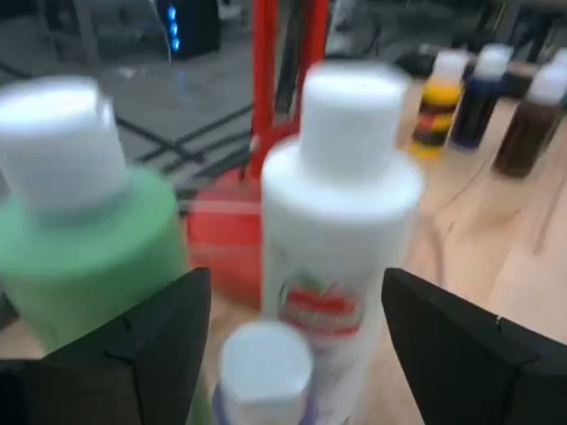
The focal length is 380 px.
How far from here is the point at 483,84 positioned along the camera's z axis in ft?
1.270

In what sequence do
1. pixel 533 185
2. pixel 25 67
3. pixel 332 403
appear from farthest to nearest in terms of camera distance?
pixel 25 67, pixel 533 185, pixel 332 403

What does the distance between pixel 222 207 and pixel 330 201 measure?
7.39 inches

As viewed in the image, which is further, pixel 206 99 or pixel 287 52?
pixel 206 99

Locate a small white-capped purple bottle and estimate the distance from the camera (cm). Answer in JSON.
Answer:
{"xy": [262, 366], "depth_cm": 10.4}

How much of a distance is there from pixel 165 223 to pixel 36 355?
0.181 m

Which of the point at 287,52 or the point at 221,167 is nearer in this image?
the point at 287,52

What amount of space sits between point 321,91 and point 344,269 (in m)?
0.052

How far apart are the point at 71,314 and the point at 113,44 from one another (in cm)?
371.4

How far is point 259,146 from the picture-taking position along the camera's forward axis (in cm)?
26.0

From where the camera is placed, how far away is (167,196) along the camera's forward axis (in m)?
0.103

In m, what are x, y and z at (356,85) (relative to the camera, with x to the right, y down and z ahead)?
(0.018, -0.031, 0.094)

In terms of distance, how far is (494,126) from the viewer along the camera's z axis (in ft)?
1.550

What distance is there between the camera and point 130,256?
0.298 ft

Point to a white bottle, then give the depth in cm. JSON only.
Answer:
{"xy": [345, 202], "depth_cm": 10.2}

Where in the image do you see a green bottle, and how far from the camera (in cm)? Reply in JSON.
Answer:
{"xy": [79, 224], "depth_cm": 9.0}

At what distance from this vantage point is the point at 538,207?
1.125ft

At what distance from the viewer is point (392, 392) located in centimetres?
20.5

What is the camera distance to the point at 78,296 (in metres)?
0.090

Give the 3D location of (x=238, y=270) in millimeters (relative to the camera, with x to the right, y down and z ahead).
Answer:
(-29, 37, 238)
